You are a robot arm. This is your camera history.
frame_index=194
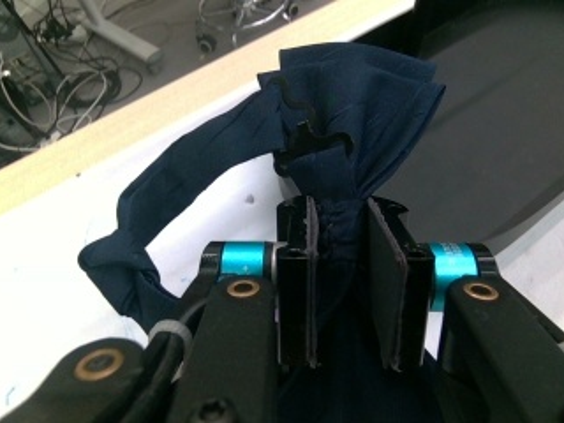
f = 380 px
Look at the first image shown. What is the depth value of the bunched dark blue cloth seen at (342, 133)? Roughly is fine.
It's about 0.09 meters away.
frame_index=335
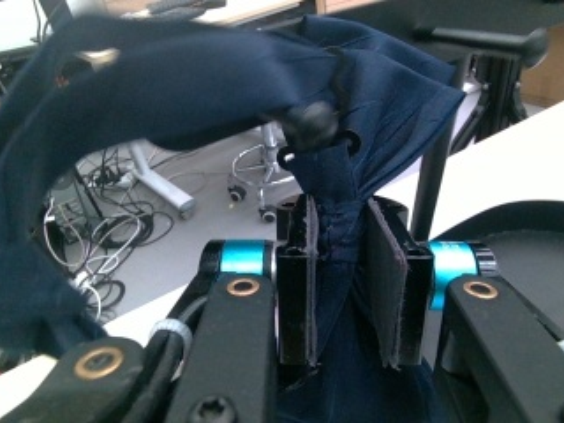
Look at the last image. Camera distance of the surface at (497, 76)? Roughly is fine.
About 1.20 meters from the camera.
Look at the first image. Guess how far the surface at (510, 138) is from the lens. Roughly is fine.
Estimated at 0.22 meters.
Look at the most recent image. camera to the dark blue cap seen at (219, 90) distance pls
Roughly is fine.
That's 0.08 meters.
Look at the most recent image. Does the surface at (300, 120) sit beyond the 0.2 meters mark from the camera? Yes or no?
No.
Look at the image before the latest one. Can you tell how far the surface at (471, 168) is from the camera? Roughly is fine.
I'd say 0.22 meters.
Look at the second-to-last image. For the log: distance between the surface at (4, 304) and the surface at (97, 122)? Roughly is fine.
About 0.16 meters apart.
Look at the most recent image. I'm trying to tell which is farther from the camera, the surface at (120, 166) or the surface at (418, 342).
The surface at (120, 166) is more distant.
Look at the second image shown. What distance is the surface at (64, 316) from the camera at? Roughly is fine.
The depth is 0.10 meters.
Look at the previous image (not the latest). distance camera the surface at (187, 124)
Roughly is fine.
0.27 meters.
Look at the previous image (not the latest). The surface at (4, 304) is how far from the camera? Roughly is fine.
Somewhere near 0.22 meters.
